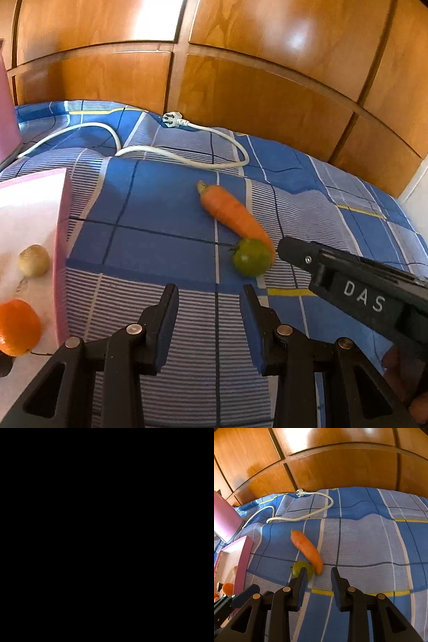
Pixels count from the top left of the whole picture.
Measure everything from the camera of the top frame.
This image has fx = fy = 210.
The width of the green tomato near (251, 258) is 0.034 metres.
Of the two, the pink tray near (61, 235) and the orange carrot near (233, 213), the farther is the orange carrot.
